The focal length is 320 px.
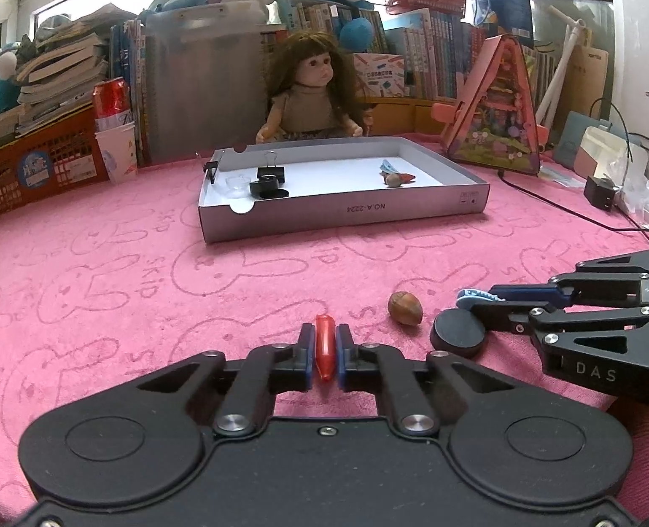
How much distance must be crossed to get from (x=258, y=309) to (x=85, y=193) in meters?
0.459

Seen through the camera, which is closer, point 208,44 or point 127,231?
point 127,231

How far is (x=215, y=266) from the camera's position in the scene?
240mm

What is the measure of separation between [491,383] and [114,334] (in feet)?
0.703

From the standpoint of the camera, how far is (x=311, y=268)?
23.8 centimetres

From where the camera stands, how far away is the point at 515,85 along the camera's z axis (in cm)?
40.3

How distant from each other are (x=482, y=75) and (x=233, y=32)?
0.458 meters

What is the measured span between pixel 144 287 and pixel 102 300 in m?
0.039

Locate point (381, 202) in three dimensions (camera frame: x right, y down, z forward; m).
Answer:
(0.054, -0.057, 0.287)

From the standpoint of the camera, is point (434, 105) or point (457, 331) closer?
point (457, 331)

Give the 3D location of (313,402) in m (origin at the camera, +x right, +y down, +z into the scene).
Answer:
(-0.006, 0.069, 0.147)

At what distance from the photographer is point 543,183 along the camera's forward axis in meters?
0.440

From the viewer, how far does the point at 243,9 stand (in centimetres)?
44.1

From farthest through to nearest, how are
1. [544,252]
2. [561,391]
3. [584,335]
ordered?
[544,252]
[561,391]
[584,335]

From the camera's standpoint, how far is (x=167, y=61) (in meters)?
0.444

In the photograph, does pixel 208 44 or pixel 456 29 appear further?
pixel 456 29

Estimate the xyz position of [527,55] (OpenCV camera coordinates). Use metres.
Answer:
(0.523, -0.532, 0.547)

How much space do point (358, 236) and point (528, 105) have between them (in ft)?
1.409

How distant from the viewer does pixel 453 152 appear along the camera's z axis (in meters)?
0.492

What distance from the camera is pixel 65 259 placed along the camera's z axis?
248mm

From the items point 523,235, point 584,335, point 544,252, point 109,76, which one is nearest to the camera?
point 584,335

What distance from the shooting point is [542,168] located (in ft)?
1.714

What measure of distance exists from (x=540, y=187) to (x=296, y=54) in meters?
0.456
